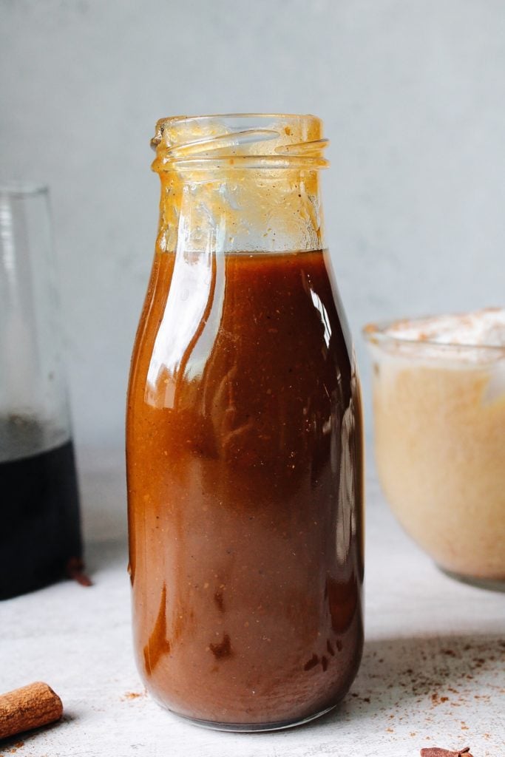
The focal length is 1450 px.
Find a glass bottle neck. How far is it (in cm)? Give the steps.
Location: (242, 211)
Edge pixels: (160, 211), (322, 210)
Apparent span = sqrt((322 - 160)^2 + (211 - 210)^2) = 162 px
Real span ≈ 4.4 cm
Distance = focal length * real span / apparent span = 1450 * 4.4 / 162 = 39.4 cm
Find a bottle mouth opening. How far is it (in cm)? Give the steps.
Location: (239, 143)
Edge pixels: (151, 144), (326, 140)
Apparent span = sqrt((326 - 151)^2 + (144 - 140)^2) = 175 px
Real span ≈ 4.7 cm
Distance = focal length * real span / apparent span = 1450 * 4.7 / 175 = 38.9 cm
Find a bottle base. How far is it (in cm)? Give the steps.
Location: (253, 725)
Edge pixels: (171, 713), (334, 708)
Apparent span = sqrt((334 - 171)^2 + (713 - 708)^2) = 163 px
Real span ≈ 4.5 cm
Distance = focal length * real span / apparent span = 1450 * 4.5 / 163 = 40.0 cm
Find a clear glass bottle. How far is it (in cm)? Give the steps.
Location: (245, 433)
Edge pixels: (240, 115), (249, 728)
Apparent span = sqrt((249 - 240)^2 + (728 - 115)^2) = 613 px
Real span ≈ 16.7 cm
Distance = focal length * real span / apparent span = 1450 * 16.7 / 613 = 39.5 cm
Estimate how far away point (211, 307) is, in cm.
39.1
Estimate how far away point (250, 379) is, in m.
0.386
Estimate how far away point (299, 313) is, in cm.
39.3
